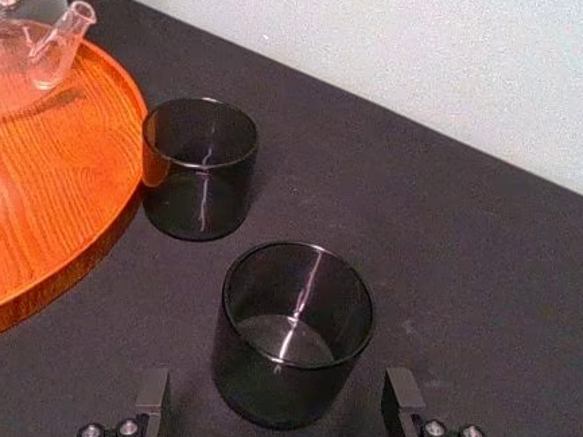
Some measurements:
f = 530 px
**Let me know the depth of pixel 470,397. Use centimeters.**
Pixel 470,397 has a depth from the camera of 26.9 cm.

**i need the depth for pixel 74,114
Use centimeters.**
In this image, the depth of pixel 74,114 is roughly 36.8 cm.

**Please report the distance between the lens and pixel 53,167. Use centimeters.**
From where the picture was taken, pixel 53,167 is about 32.6 cm away.

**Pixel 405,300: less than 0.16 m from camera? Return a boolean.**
false

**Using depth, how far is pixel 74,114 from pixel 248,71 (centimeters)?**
The distance separating pixel 74,114 and pixel 248,71 is roughly 15.7 cm.

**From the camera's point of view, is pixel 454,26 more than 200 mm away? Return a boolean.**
true

